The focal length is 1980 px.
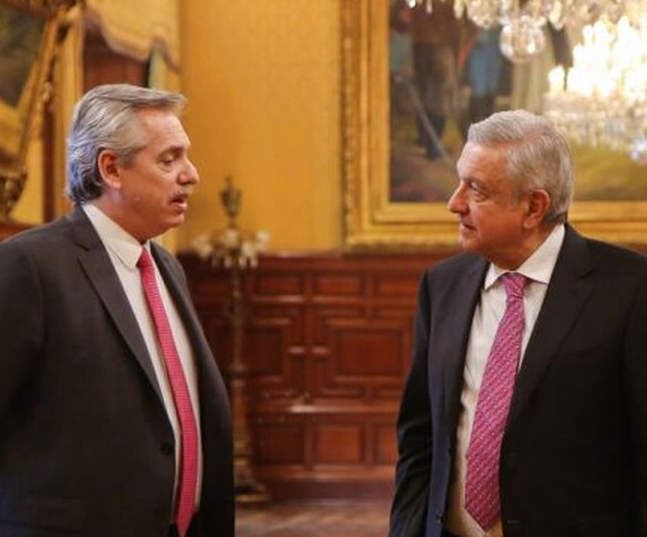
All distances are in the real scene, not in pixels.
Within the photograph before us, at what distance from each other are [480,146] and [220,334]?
11769 millimetres

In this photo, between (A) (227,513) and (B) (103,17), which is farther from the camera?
(B) (103,17)

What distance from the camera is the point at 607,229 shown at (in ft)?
48.9

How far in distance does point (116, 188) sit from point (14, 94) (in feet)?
26.6

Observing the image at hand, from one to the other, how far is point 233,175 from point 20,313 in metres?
12.0

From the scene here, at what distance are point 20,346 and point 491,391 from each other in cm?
85

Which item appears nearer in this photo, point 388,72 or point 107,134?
point 107,134

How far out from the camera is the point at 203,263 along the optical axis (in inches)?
602

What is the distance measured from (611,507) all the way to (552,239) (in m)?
0.50

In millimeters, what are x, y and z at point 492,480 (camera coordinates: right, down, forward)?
(303, 380, 3549)

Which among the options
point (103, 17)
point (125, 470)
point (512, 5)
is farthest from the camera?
point (103, 17)

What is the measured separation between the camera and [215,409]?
3.61m

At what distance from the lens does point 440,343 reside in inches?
146

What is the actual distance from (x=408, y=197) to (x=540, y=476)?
11.7 meters

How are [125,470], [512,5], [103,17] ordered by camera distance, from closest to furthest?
[125,470]
[512,5]
[103,17]

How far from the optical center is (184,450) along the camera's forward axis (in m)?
3.53

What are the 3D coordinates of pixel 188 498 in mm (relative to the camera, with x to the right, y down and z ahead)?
(-240, 411, 3538)

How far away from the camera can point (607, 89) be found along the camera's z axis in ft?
43.1

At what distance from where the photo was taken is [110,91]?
3.54m

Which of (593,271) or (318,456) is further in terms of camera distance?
(318,456)

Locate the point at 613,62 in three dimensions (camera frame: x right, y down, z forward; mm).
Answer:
(1933, -1376, 13157)

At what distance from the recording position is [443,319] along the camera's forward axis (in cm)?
375

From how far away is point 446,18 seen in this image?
49.7 feet
